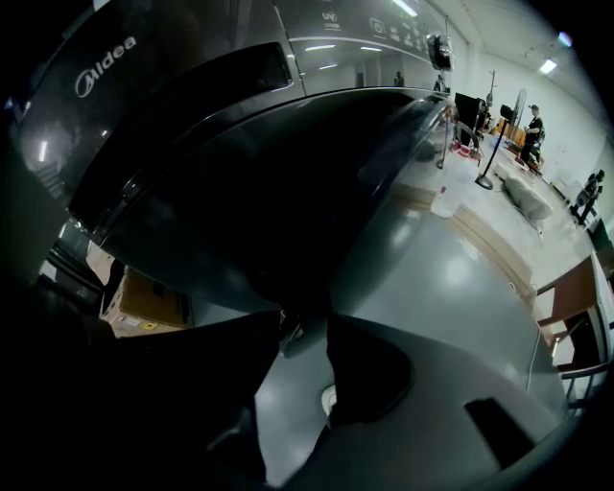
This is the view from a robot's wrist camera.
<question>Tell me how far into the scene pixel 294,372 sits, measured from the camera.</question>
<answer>The camera is separated from pixel 294,372 by 49.0 centimeters.</answer>
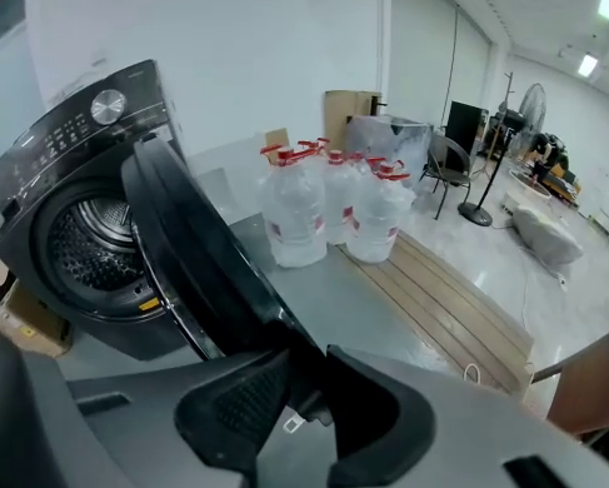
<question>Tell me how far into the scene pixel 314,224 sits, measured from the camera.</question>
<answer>The camera is separated from pixel 314,224 by 79.3 centimeters.</answer>
